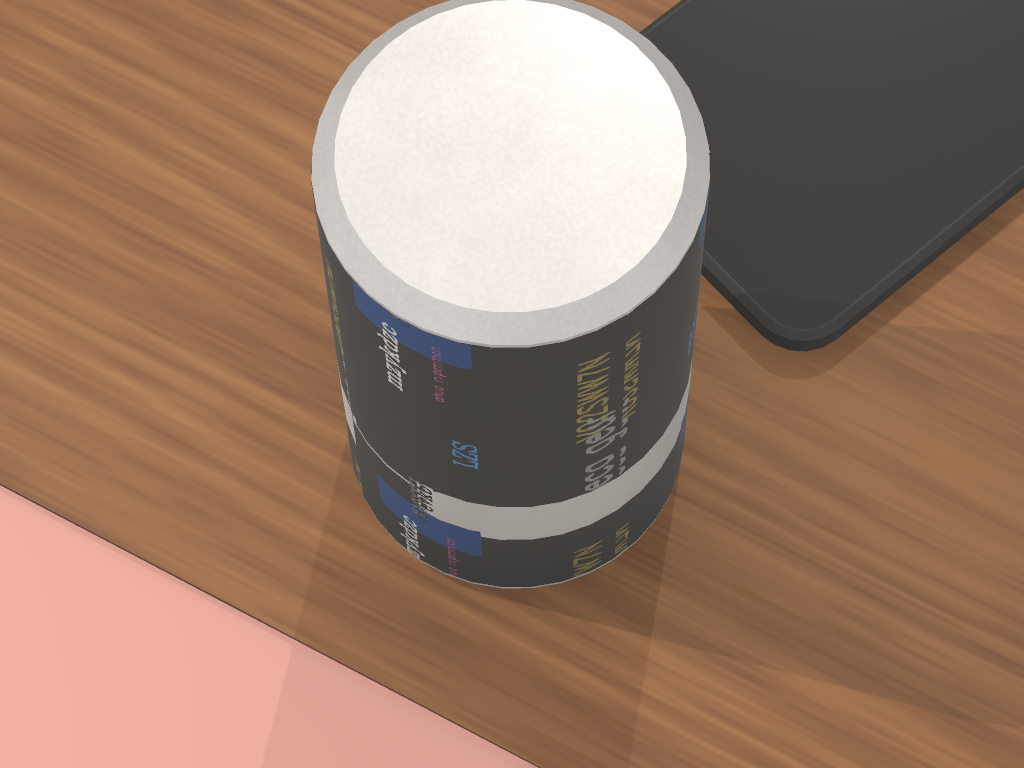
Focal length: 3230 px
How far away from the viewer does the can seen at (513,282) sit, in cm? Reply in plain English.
Somewhere near 52.1 cm.
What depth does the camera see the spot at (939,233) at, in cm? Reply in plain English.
Roughly 65.0 cm from the viewpoint.
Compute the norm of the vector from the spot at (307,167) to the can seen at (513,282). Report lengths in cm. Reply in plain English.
I'd say 15.5 cm.
